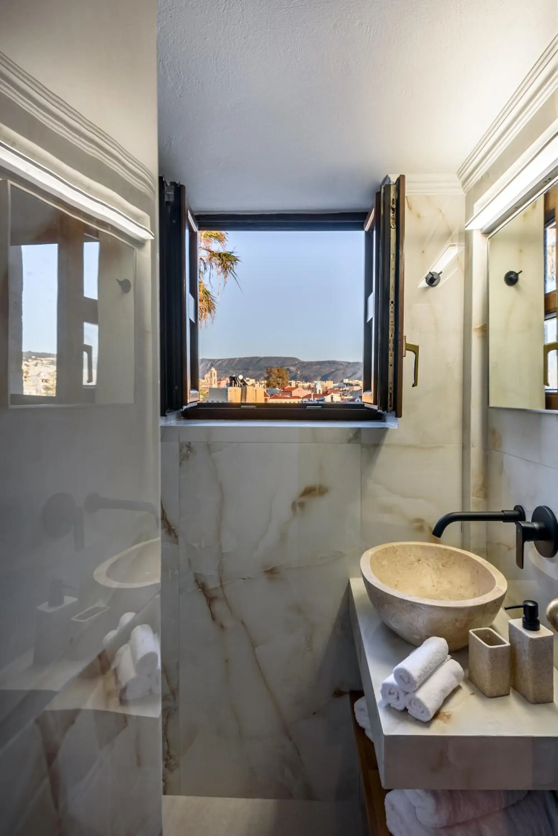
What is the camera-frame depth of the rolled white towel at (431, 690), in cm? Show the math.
Edges: (411, 715), (460, 665)
True size across the view ~ 17.1 cm
Size in pixels = sqrt((460 - 411)**2 + (715 - 665)**2) = 70 px
Focal length ~ 440 px
Distance from the camera = focal length * true size / size in pixels = 440 * 17.1 / 70 = 107.5 cm
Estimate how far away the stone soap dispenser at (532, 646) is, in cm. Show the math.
Edges: (526, 600), (537, 704)
True size across the view ~ 25.5 cm
Size in pixels = sqrt((537 - 526)**2 + (704 - 600)**2) = 105 px
Distance from the camera = focal length * true size / size in pixels = 440 * 25.5 / 105 = 106.9 cm
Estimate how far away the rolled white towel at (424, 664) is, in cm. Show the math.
Edges: (398, 685), (445, 639)
True size across the view ~ 16.3 cm
Size in pixels = sqrt((445 - 398)**2 + (685 - 639)**2) = 66 px
Distance from the camera = focal length * true size / size in pixels = 440 * 16.3 / 66 = 108.7 cm
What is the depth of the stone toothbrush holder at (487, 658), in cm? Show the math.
Edges: (489, 627), (489, 698)
True size across the view ~ 17.7 cm
Size in pixels = 698 - 627 = 71 px
Distance from the camera = focal length * true size / size in pixels = 440 * 17.7 / 71 = 109.7 cm
